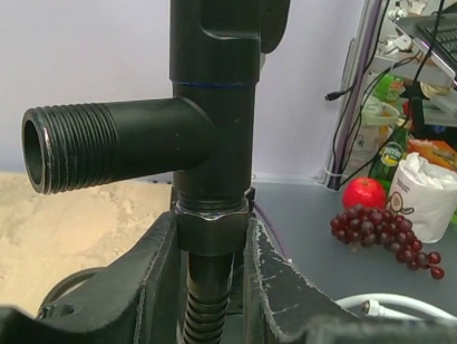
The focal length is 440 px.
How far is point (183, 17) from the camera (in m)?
0.113
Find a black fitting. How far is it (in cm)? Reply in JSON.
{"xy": [81, 145], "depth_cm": 9.6}
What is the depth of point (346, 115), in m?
0.857
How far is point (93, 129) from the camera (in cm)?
9.8
